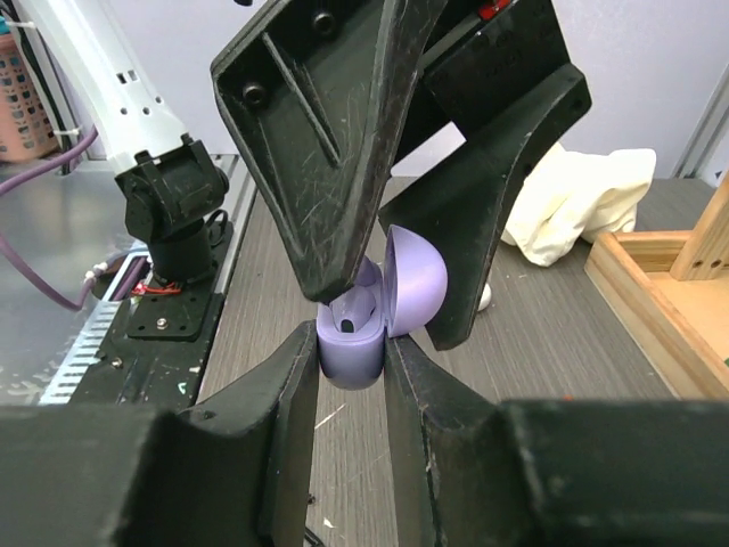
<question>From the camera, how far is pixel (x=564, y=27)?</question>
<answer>Approximately 24.5 inches.</answer>
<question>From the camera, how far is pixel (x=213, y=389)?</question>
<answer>Approximately 15.4 inches.</answer>
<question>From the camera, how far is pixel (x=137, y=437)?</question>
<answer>Approximately 1.4 inches.</answer>
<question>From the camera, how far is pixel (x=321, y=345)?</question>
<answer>Approximately 5.1 inches.</answer>
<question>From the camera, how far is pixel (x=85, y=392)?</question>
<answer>Approximately 14.9 inches.</answer>
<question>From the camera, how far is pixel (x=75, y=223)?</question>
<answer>Approximately 22.9 inches.</answer>
